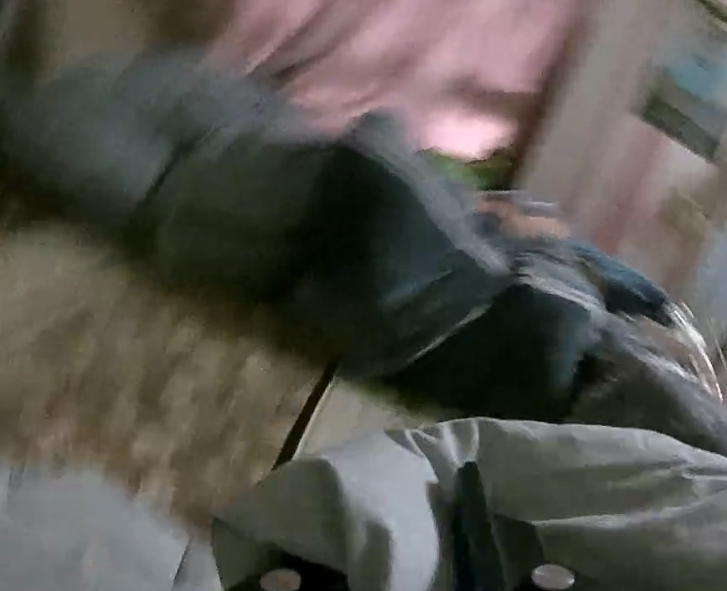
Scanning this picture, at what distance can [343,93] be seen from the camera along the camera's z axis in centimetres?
172.0

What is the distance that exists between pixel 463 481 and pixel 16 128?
1086 millimetres

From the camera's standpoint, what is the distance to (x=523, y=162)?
172.2 centimetres

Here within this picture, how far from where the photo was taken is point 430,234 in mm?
728

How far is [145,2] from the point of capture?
1.57 meters

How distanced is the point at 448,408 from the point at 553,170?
1.30 metres

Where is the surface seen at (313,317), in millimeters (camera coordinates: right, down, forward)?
(-77, 34, 796)

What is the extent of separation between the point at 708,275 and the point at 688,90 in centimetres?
75.0

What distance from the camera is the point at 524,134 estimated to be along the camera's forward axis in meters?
1.75

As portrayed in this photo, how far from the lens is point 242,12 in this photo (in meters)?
1.65

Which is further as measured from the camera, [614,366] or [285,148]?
[285,148]

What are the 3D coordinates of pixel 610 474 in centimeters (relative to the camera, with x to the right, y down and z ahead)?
(6.8, 4.9, 12.4)

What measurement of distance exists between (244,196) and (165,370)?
1.343 feet

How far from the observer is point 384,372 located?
0.74 m

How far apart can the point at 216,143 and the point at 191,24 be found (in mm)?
1187

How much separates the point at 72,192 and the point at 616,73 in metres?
1.74

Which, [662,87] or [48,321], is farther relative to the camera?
[662,87]

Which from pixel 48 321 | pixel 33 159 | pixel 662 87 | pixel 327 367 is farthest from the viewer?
pixel 662 87

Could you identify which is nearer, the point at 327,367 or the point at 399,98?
the point at 327,367

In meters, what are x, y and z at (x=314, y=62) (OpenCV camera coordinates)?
(-0.182, -0.814, 1.669)

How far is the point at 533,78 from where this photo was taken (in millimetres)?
1663

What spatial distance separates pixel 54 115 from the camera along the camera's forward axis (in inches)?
32.37

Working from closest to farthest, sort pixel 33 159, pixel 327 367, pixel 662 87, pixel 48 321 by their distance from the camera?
pixel 48 321, pixel 327 367, pixel 33 159, pixel 662 87
